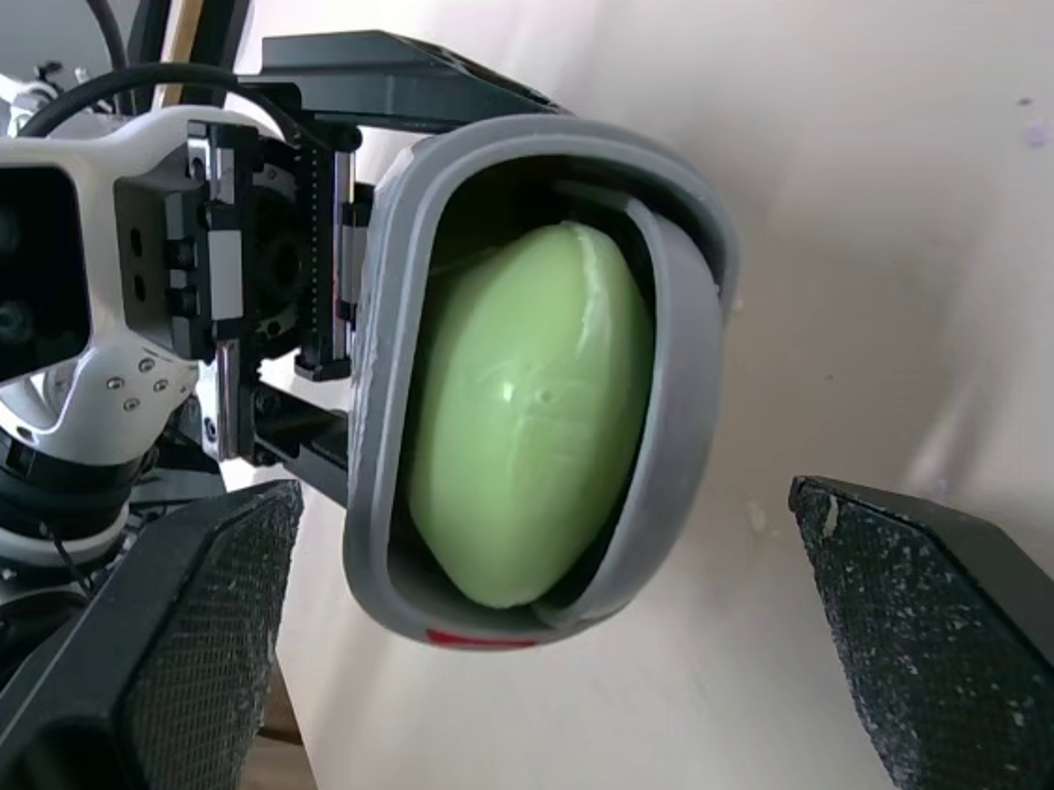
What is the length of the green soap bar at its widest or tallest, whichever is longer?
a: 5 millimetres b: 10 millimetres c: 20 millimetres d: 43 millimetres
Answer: d: 43 millimetres
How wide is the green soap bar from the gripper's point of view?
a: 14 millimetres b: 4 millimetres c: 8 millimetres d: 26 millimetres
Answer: d: 26 millimetres
